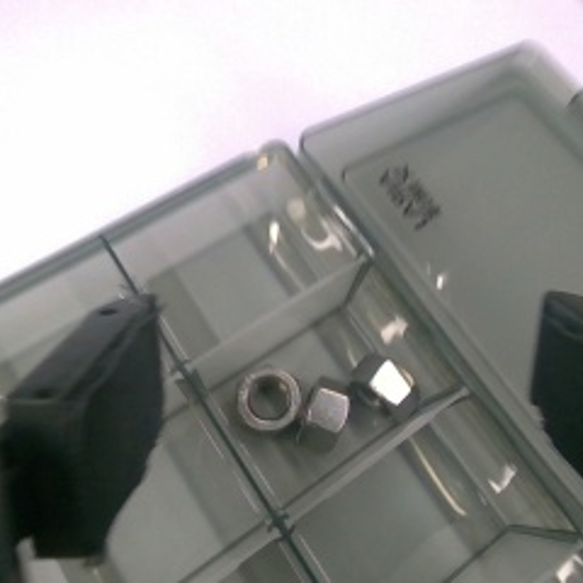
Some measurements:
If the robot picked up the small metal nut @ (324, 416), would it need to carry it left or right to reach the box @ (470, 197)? right
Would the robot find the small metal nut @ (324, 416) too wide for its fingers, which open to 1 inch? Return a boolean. false
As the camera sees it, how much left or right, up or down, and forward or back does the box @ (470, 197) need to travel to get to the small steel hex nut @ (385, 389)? left: 1.5 inches, down: 2.8 inches, back: 1.2 inches
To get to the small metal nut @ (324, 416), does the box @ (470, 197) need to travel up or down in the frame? down
